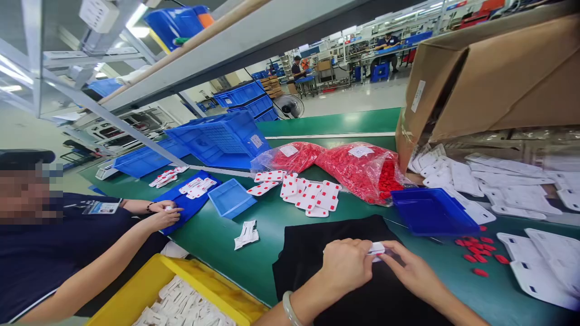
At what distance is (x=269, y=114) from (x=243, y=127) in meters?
1.260

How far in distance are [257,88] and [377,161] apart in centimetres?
164.0

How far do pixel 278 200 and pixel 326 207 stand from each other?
187 millimetres

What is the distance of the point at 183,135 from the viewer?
2.666 ft

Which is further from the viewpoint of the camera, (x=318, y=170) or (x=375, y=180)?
(x=318, y=170)

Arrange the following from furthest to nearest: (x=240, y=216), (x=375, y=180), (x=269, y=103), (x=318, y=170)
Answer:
(x=269, y=103), (x=318, y=170), (x=240, y=216), (x=375, y=180)

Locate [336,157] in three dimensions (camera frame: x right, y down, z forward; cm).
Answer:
(16.8, -3.5, 53.9)

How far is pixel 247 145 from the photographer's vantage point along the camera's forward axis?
0.619m

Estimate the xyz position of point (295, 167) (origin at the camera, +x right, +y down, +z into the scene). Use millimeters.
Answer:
(14, 23, 655)

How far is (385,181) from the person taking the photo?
1.576 feet

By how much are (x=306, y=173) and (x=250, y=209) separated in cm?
29.9

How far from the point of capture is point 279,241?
1.348 feet

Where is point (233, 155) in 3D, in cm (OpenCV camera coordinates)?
(-43.5, -8.1, 105.1)

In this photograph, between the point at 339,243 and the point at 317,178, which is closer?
the point at 339,243

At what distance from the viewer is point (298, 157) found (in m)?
0.651

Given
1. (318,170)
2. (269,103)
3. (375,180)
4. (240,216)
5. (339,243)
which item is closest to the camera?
(339,243)

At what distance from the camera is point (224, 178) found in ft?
2.587

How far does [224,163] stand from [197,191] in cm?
36.6

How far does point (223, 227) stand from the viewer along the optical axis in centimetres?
51.9

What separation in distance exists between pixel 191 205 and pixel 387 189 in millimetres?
830

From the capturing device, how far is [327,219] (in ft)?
1.408

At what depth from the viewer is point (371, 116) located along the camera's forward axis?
5487mm
